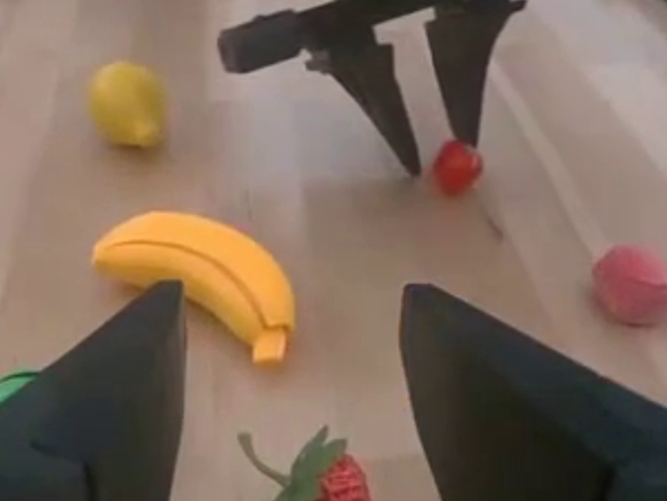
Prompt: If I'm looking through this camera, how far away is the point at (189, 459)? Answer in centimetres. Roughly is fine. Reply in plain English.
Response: From the lens, the point at (189, 459) is about 26 centimeters away.

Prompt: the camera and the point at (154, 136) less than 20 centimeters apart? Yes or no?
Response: no

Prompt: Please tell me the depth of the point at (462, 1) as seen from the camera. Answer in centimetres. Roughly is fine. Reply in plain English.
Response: In this image, the depth of the point at (462, 1) is roughly 34 centimeters.

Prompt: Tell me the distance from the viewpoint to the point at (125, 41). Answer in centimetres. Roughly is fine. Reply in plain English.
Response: The point at (125, 41) sits 48 centimeters from the camera.

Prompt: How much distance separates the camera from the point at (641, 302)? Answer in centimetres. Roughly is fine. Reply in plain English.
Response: From where the picture was taken, the point at (641, 302) is about 32 centimeters away.

